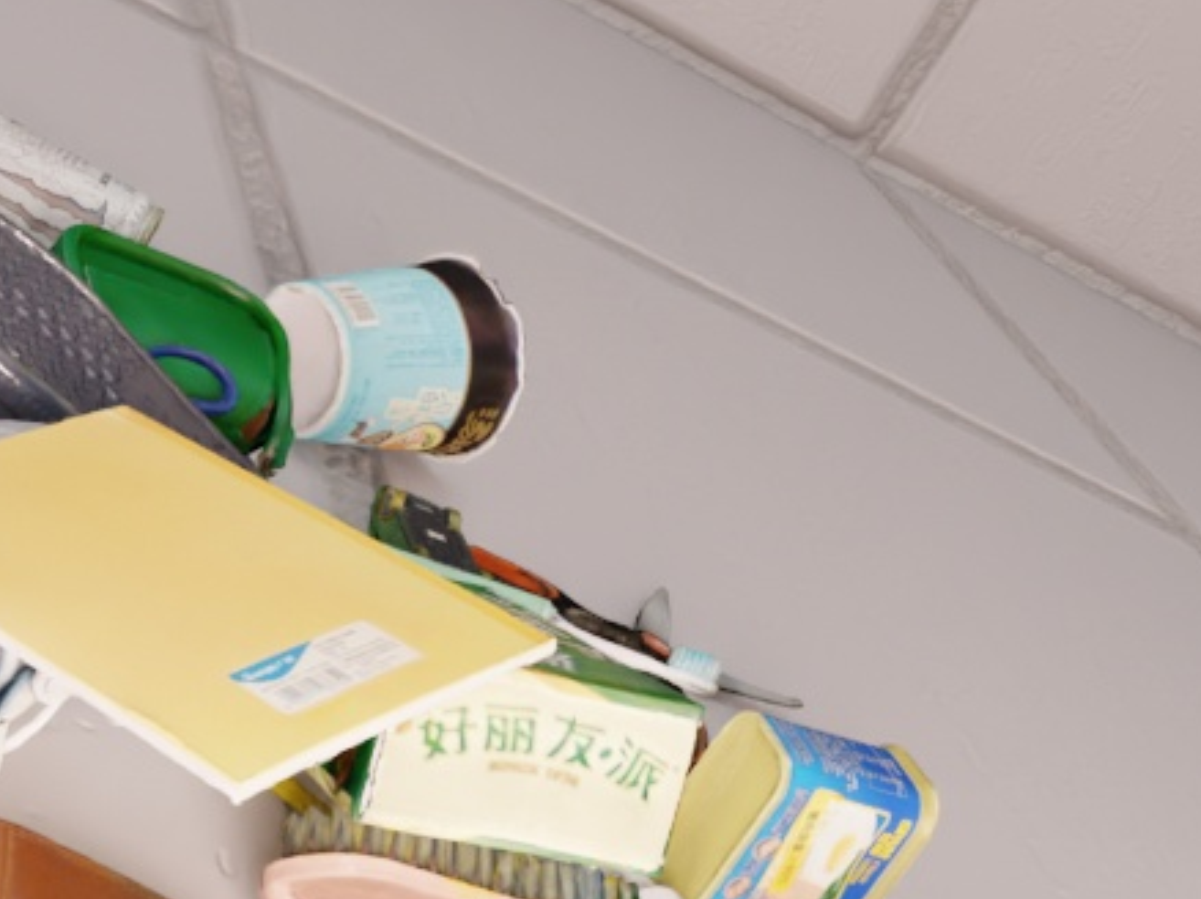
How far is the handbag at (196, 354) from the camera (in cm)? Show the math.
Edges: (67, 228), (285, 465)
Real size ≈ 15.2 cm
Size in the image = √((285 - 67)² + (465 - 228)²) = 322 px
Focal length ≈ 2520 px
Distance from the camera = focal length × real size / size in the image = 2520 × 15.2 / 322 = 119.0 cm
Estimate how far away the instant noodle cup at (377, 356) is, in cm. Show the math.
Edges: (289, 353), (523, 353)
Real size ≈ 12.2 cm
Size in the image = 523 - 289 = 234 px
Distance from the camera = focal length × real size / size in the image = 2520 × 12.2 / 234 = 131.4 cm
